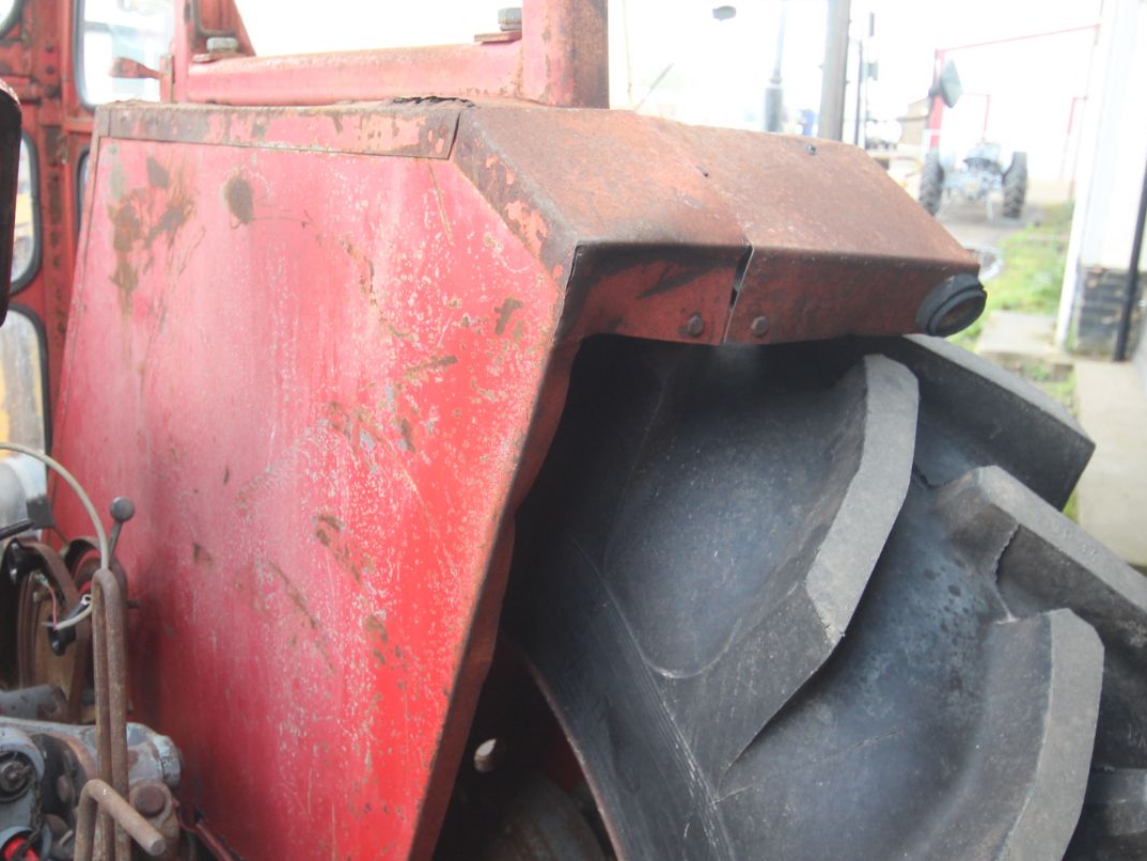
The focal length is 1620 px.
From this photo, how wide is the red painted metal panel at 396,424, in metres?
0.37 m
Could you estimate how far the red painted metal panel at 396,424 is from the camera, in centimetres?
113 cm
